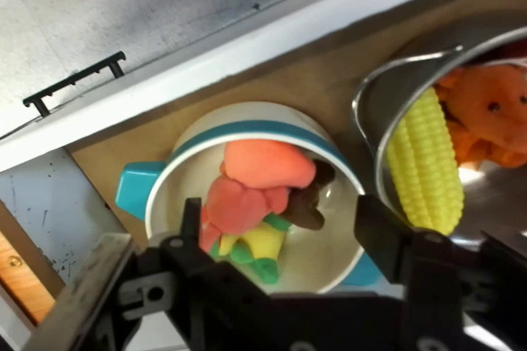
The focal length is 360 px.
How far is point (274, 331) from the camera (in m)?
0.074
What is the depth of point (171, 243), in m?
0.118
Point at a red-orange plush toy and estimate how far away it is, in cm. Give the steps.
Pixel: (483, 93)
Edges: (476, 66), (506, 167)
Size in pixels = √((506 - 476)² + (167 - 66)²) = 105 px
Actual size ≈ 5.6 cm
Depth = focal length · actual size / size in pixels = 360 · 5.6 / 105 = 19.2 cm
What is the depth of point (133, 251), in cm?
11.6
